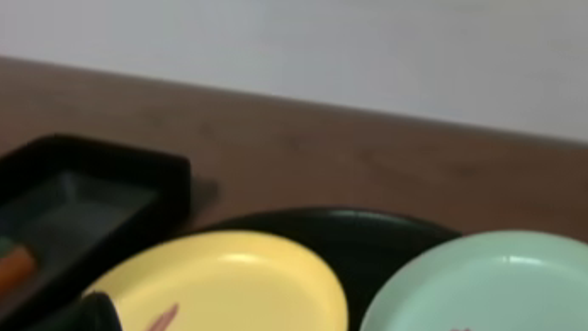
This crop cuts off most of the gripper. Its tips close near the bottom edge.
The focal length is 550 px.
required lateral move for the yellow plate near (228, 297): left
the yellow plate distance from viewpoint: 0.392 meters
